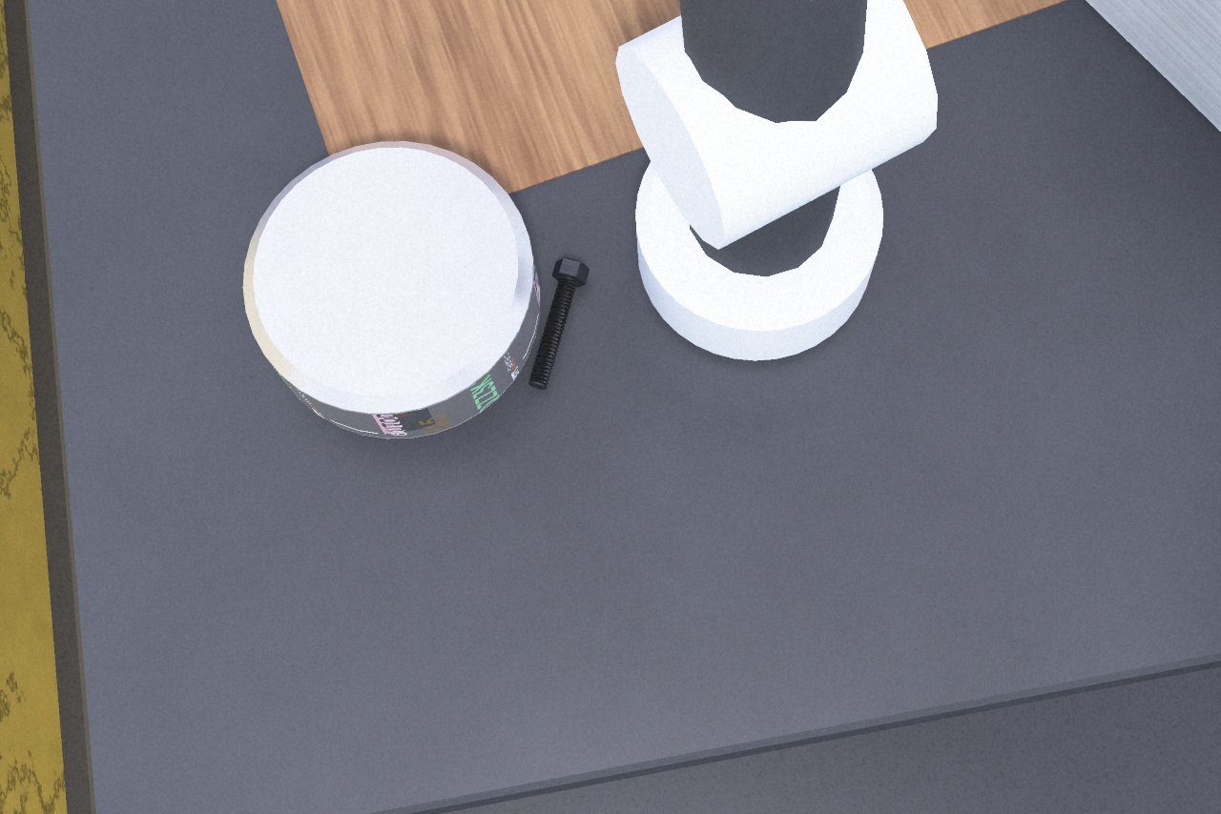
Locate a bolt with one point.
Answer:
[557,315]

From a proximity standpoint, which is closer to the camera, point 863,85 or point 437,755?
point 863,85

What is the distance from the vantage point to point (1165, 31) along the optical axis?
490 mm

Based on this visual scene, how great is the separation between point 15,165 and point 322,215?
0.903m

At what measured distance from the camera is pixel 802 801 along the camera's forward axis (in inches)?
43.51

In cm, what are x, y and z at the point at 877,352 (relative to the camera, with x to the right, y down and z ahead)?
(8.1, -1.7, 48.4)

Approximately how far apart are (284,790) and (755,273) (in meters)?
0.199

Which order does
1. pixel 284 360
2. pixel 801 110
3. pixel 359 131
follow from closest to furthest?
pixel 801 110
pixel 284 360
pixel 359 131

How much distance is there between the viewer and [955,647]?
458 mm

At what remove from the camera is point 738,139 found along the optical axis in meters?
0.367

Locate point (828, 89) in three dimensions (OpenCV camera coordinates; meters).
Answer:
(0.050, -0.073, 0.363)

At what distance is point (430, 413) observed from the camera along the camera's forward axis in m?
0.458

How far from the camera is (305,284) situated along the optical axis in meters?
0.459

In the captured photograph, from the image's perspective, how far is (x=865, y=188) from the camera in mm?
462

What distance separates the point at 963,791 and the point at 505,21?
2.479 ft

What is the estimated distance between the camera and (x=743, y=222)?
38.2 centimetres

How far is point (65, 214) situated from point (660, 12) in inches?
7.96

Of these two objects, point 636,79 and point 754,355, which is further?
point 754,355
